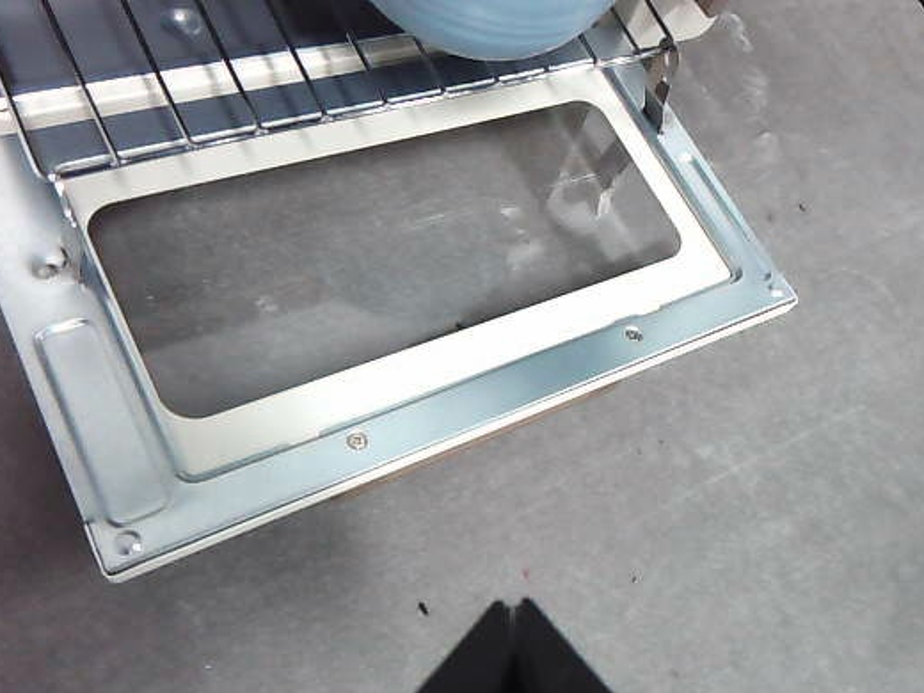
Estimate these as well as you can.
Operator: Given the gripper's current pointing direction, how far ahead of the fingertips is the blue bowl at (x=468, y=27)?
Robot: 20.8 cm
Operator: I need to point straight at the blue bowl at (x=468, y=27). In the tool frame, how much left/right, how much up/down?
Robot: Left: 1.7 cm, then up: 10.3 cm
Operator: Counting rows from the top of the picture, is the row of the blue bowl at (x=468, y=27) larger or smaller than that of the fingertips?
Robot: Smaller
